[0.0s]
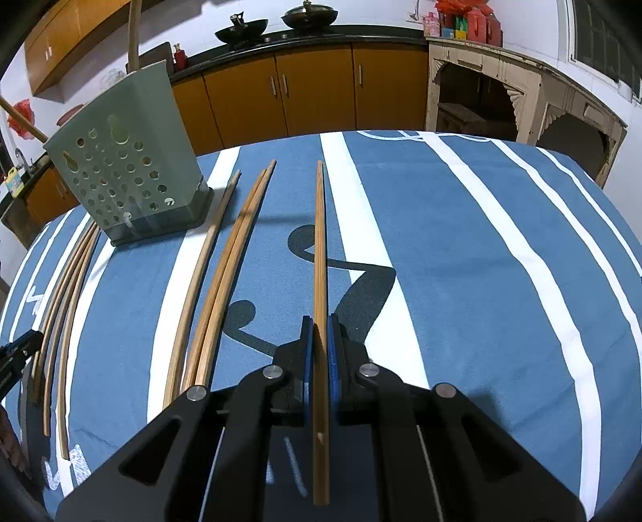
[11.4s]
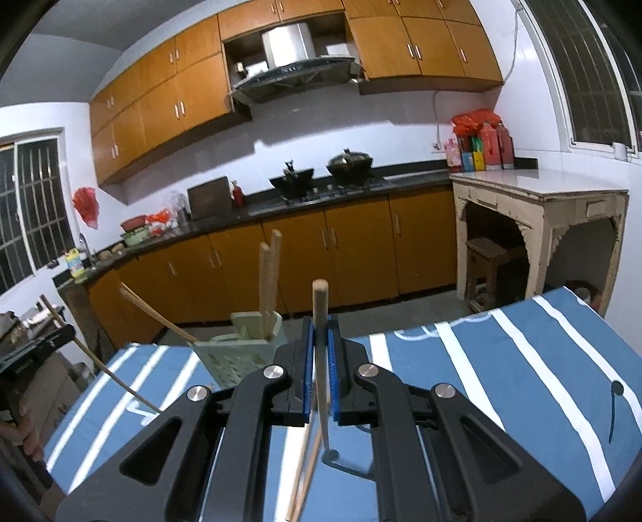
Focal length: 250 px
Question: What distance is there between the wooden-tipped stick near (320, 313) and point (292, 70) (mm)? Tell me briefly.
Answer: Around 1632 mm.

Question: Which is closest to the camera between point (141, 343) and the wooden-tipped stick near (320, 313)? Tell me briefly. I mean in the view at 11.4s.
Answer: The wooden-tipped stick near (320, 313) is nearer the lens.

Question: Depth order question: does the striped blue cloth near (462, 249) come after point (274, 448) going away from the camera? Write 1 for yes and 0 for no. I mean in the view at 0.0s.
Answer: 1

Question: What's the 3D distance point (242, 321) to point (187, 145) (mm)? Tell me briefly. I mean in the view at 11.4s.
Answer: Approximately 2082 mm.

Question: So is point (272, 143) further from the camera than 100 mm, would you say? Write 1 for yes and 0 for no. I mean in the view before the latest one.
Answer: 1

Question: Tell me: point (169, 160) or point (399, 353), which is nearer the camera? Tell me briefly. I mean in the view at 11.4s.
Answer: Point (399, 353) is nearer the lens.

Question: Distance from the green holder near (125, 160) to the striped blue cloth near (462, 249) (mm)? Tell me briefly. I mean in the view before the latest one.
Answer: 261 mm or so.

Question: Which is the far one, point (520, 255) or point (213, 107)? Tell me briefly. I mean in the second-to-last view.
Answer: Point (213, 107) is farther.

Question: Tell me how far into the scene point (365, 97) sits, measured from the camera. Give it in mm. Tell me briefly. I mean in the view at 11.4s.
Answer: Depth: 1603 mm.

